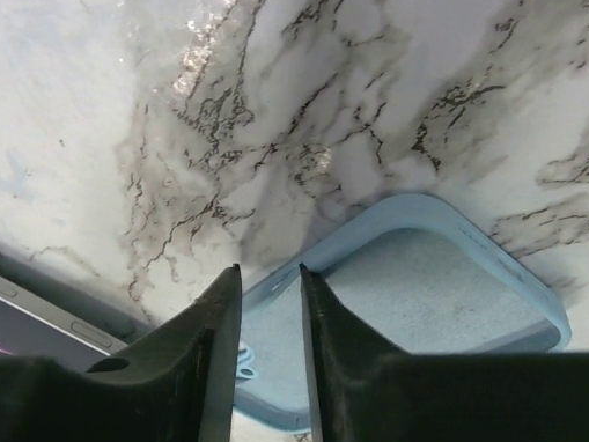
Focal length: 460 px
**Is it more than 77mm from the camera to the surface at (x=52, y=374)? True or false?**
False.

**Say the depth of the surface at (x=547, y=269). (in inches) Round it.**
Depth: 5in.

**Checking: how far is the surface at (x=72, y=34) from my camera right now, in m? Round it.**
It's roughly 0.10m from the lens.

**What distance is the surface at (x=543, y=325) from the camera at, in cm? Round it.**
Approximately 15cm.

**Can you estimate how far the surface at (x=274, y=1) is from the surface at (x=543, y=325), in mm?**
I get 128mm.

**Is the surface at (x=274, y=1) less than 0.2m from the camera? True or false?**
True.

